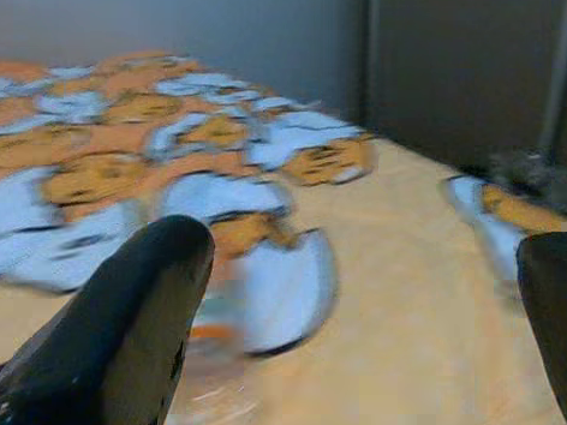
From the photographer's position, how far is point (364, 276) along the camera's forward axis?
0.35m

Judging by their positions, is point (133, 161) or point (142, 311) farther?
point (133, 161)

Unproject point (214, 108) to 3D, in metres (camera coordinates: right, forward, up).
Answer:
(-0.098, 0.715, 0.148)

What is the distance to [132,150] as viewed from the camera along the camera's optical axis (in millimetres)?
576

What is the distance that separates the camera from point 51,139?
63.4 cm

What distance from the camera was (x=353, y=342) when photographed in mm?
298

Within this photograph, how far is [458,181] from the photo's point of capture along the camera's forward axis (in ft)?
1.53

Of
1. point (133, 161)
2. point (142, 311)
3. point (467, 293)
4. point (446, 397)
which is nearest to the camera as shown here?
point (142, 311)

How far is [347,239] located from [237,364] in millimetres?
146

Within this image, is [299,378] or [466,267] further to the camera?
[466,267]

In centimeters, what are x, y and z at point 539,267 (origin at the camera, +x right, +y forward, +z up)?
(5.0, 9.2, -1.1)

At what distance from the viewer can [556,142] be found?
1.04 metres

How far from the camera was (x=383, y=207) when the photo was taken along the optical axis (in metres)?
0.43

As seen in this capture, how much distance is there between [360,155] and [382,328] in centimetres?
26.4

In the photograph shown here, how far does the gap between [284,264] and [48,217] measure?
21.4 cm

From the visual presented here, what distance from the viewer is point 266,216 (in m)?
0.42

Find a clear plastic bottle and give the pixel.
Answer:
[207,396]

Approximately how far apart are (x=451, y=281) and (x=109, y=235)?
0.25 meters
